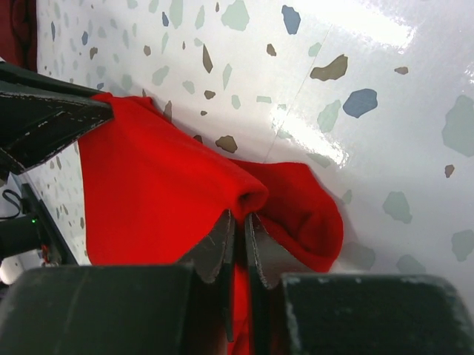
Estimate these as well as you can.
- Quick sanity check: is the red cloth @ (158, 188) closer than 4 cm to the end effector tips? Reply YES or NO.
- NO
